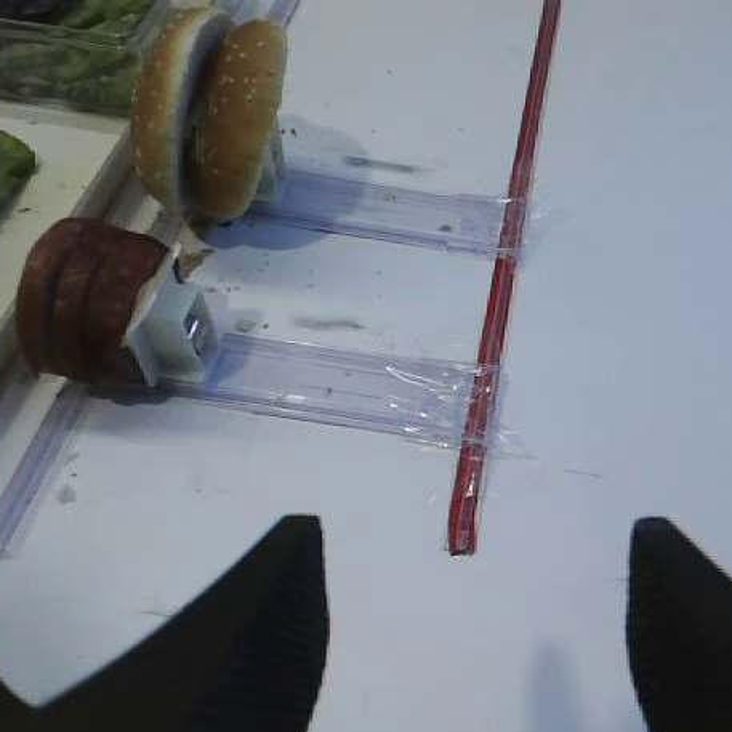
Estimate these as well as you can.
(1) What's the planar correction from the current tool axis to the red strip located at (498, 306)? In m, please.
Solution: Go 0.012 meters to the right and 0.038 meters down.
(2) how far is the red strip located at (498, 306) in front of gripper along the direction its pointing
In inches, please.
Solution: It's 10.0 inches.
